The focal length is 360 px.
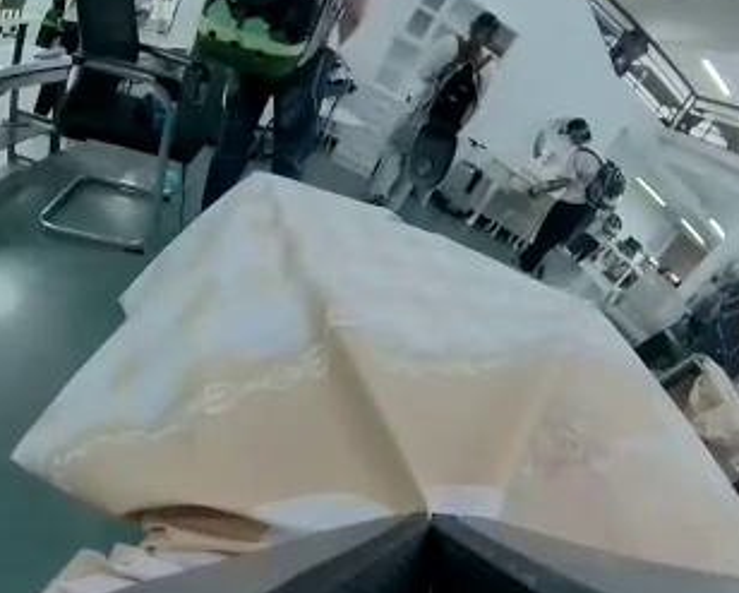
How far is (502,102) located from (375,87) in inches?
51.35

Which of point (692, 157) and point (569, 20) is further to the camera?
point (692, 157)

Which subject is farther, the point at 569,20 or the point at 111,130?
the point at 569,20

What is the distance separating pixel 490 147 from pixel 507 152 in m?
0.213

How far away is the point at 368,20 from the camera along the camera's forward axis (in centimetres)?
286.9

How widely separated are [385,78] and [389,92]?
0.139 meters

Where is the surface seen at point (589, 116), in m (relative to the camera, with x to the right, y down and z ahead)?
(2.363, -2.093, 3.455)

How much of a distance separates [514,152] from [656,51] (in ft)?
11.692

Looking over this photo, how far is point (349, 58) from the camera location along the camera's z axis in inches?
120.34

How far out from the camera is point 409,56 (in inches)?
119.21

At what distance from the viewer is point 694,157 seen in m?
3.970

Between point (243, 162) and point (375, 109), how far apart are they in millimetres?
2127

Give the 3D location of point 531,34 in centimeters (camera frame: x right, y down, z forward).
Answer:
(143.9, -255.1, 291.4)

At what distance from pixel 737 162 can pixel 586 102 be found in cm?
240.2

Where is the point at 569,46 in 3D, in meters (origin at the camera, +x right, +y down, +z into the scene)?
(1.890, -2.576, 2.983)

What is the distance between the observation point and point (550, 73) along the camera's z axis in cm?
314.1

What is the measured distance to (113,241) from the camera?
49.62 inches

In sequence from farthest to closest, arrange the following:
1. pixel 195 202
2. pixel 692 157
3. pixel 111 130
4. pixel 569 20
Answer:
1. pixel 692 157
2. pixel 569 20
3. pixel 195 202
4. pixel 111 130

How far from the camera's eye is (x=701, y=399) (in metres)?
0.954

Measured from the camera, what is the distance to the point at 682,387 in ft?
3.586

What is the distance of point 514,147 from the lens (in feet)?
11.890

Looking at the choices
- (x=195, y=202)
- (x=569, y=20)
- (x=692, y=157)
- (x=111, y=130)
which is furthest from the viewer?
(x=692, y=157)
